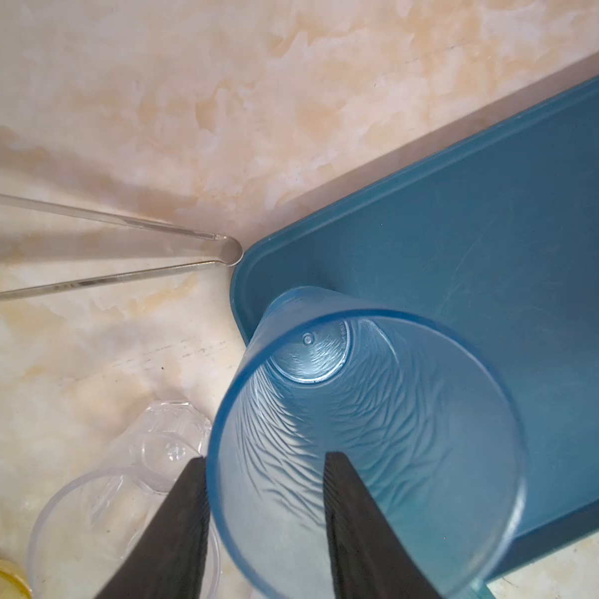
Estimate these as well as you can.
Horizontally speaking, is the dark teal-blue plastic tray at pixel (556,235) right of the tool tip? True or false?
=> true
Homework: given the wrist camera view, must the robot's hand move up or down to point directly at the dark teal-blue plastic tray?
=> up
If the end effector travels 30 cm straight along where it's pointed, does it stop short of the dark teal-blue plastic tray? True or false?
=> false
